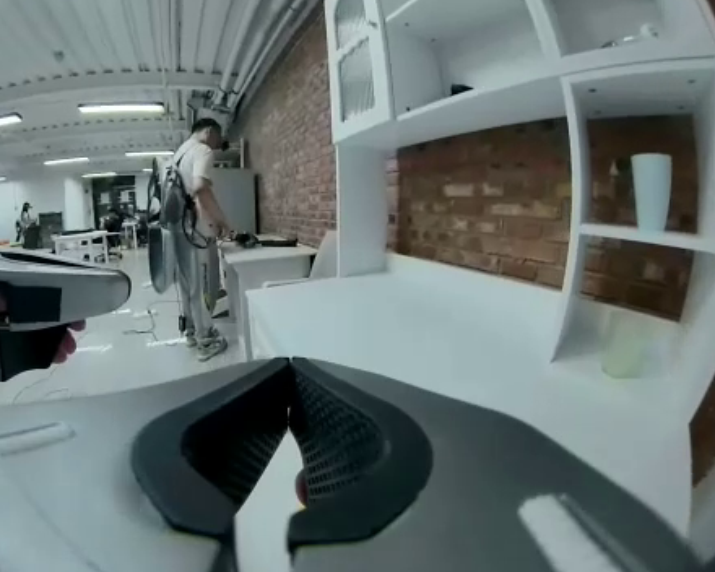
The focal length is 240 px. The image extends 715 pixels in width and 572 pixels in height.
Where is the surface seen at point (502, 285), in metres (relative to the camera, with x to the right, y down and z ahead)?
(0.415, 0.007, 0.690)

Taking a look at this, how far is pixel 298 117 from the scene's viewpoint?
1.57 meters

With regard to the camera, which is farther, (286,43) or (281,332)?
(286,43)

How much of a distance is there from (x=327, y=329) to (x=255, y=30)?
2363 mm

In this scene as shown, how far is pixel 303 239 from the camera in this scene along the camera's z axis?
1856 millimetres

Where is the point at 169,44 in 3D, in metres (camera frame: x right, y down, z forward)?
(-1.726, -2.368, 1.230)

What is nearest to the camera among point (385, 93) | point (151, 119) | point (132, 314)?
point (385, 93)

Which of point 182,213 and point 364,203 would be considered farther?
point 182,213

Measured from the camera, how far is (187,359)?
1.53m

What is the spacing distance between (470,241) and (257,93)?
9.499ft

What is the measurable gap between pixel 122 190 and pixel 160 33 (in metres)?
3.08

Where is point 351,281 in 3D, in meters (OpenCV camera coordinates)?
(-0.021, -0.015, 0.944)

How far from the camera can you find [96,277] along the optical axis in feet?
0.32

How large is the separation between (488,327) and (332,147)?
4.090 feet

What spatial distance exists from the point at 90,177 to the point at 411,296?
17.565ft

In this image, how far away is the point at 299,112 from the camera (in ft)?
5.02

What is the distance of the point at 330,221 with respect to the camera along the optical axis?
1493 millimetres

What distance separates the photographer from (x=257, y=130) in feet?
7.74

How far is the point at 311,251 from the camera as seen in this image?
1.58m

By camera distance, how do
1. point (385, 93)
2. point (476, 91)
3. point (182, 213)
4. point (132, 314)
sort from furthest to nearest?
point (132, 314) → point (182, 213) → point (385, 93) → point (476, 91)

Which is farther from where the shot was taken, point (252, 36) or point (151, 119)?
point (151, 119)

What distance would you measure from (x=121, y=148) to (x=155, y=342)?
3841 mm

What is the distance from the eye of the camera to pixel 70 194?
227.6cm
